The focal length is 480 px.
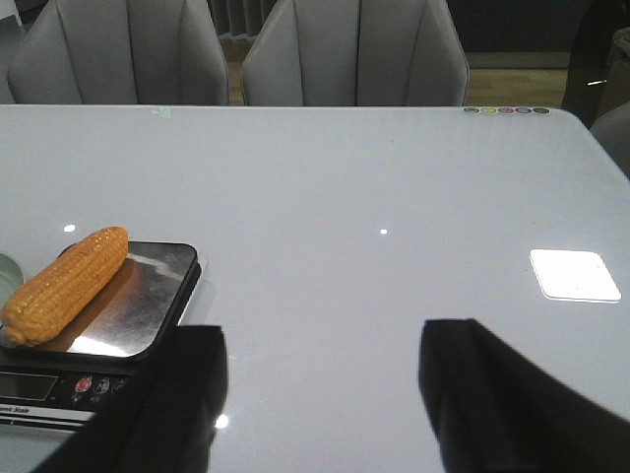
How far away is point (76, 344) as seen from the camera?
15.32 inches

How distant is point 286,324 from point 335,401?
0.299 feet

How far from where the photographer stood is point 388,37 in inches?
41.91

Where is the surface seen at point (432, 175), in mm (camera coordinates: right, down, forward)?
(163, -66, 654)

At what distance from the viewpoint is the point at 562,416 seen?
0.250ft

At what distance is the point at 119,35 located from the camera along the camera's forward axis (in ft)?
3.756

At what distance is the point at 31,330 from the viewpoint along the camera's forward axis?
368 mm

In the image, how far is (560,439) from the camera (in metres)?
0.072

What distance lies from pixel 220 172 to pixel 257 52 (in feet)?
1.546

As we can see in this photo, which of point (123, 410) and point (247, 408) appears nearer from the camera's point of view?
point (123, 410)

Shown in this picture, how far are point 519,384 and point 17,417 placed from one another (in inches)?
15.05

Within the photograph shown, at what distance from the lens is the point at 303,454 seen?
346 mm

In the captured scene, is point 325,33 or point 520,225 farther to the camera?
point 325,33

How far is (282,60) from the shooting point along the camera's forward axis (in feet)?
3.541

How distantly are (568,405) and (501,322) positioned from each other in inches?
15.23

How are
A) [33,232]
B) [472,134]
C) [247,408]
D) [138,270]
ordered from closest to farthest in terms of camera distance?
[247,408] < [138,270] < [33,232] < [472,134]

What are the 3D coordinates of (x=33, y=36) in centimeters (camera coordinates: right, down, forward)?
(-61.1, -41.3, 107.5)

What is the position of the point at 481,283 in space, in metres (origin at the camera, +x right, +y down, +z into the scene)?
(0.168, 0.058, 0.481)

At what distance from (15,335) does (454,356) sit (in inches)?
14.45

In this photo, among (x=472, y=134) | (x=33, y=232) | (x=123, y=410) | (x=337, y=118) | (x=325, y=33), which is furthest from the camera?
(x=325, y=33)

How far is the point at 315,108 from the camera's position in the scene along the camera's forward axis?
33.87 inches

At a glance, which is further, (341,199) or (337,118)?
(337,118)

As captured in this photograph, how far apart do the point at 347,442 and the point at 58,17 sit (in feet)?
3.744
